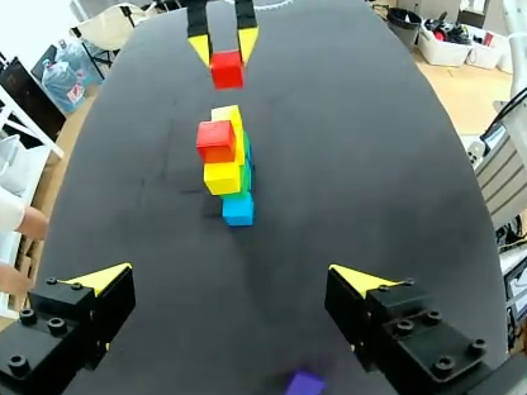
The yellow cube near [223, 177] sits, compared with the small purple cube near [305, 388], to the left in the photo.
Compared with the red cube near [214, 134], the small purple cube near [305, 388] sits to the right in the photo.
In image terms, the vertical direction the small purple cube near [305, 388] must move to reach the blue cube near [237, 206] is up.
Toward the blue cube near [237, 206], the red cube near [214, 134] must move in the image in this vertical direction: down.
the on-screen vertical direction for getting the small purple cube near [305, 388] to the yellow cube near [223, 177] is up
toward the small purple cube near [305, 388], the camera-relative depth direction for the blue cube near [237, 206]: closer
